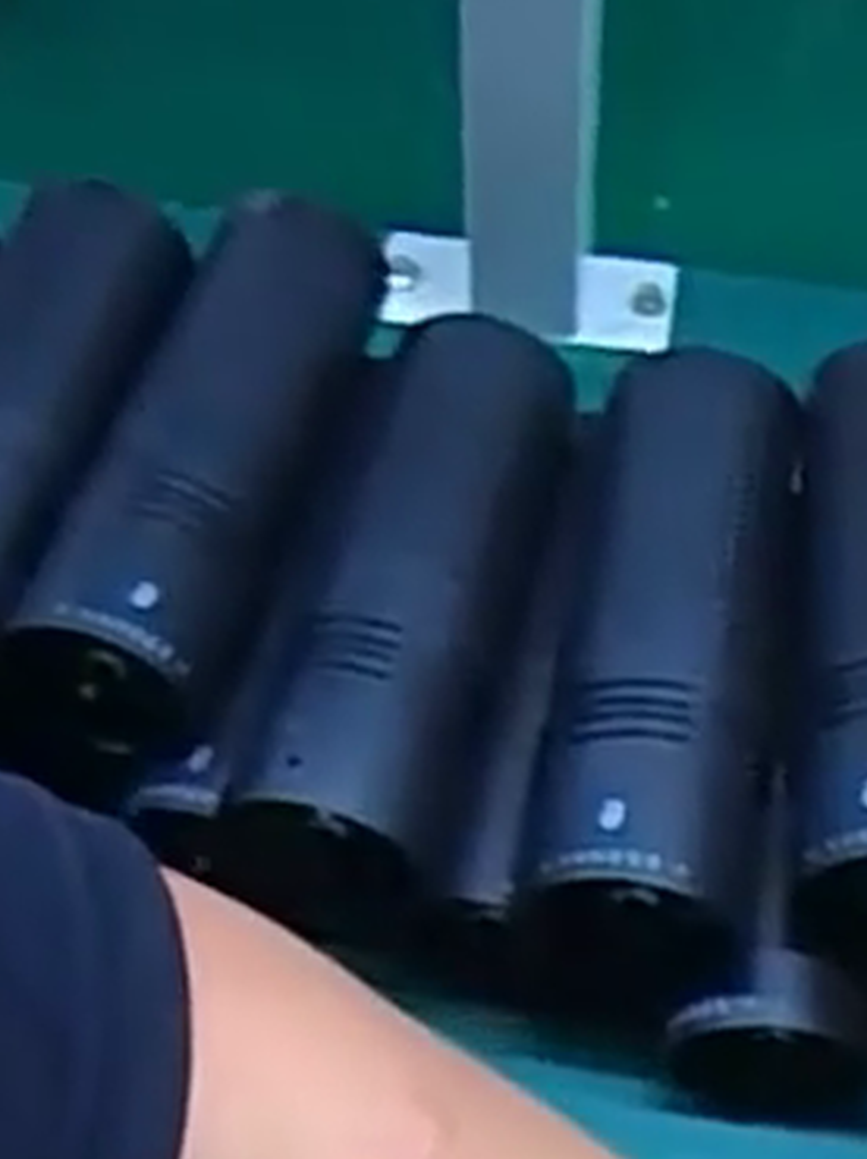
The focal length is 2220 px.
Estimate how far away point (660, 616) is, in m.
0.547
